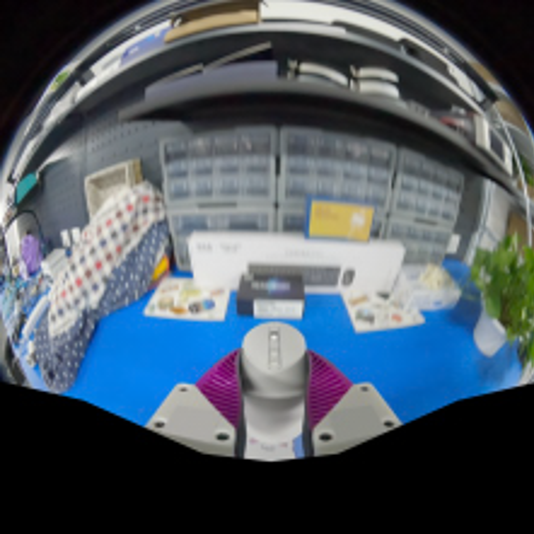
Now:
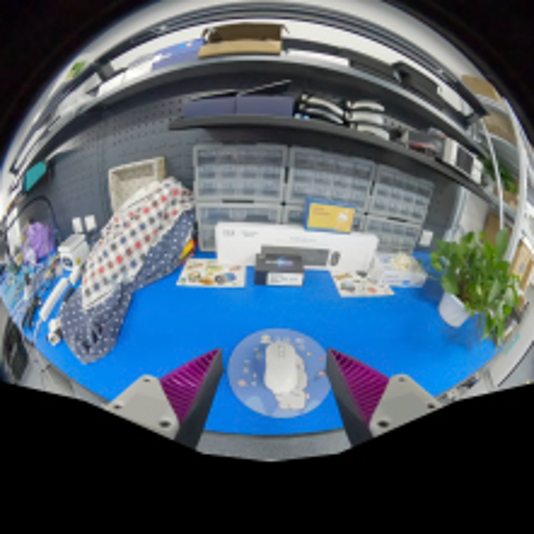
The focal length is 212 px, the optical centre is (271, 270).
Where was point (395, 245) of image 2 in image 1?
[422, 255]
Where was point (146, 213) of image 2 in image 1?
[108, 226]
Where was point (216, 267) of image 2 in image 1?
[193, 290]
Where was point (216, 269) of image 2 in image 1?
[193, 293]
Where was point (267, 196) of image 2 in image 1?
[253, 197]
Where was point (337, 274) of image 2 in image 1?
[351, 297]
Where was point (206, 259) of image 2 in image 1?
[184, 280]
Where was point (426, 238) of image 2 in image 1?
[453, 244]
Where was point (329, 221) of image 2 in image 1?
[339, 225]
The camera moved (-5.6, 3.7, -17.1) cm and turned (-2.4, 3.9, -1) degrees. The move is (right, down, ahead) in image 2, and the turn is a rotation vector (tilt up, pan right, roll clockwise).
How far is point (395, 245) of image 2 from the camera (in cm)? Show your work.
Same point in image 1: (422, 255)
Lens distortion: too large to triangulate
Depth ~ 73.3 cm
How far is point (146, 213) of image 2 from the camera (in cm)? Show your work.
Same point in image 1: (108, 226)
Lens distortion: too large to triangulate
Depth ~ 53.8 cm
